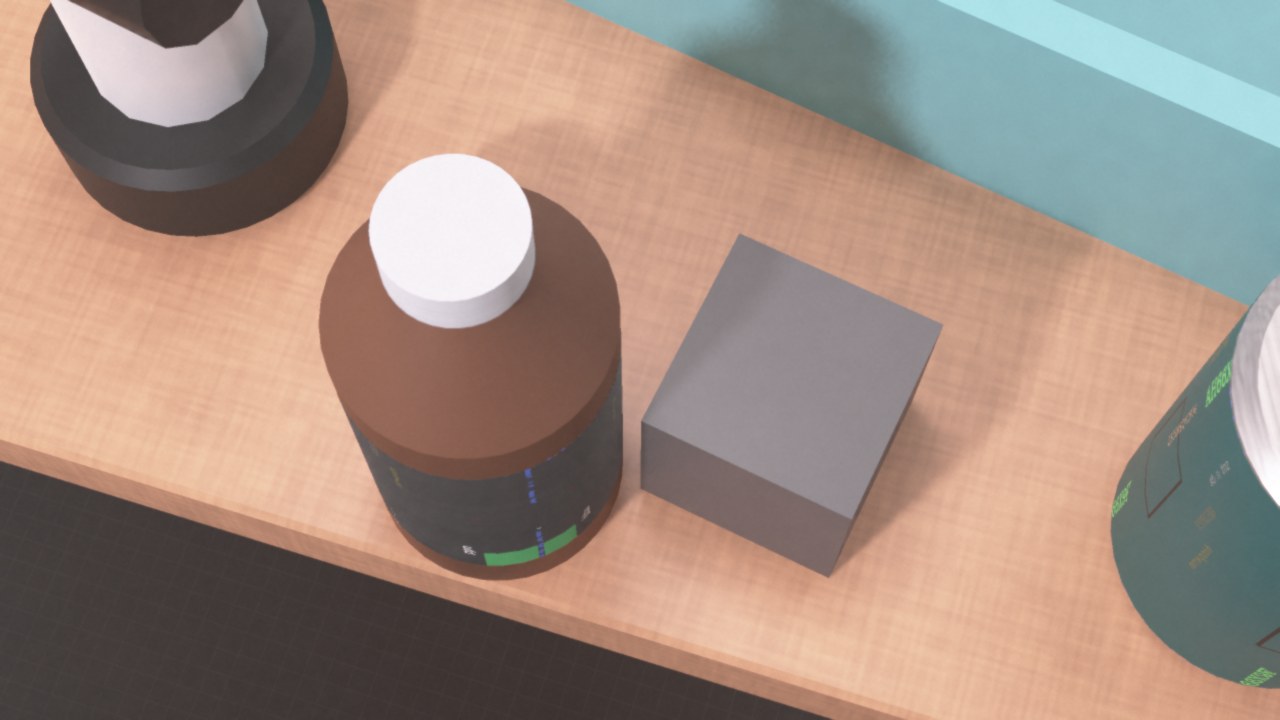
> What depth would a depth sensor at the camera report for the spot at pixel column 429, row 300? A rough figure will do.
I'd estimate 342mm.
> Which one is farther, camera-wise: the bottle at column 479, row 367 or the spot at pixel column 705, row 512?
I think the spot at pixel column 705, row 512.
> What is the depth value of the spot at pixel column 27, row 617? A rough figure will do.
Somewhere near 1419mm.
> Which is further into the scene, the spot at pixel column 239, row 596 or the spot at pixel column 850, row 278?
The spot at pixel column 239, row 596 is further.
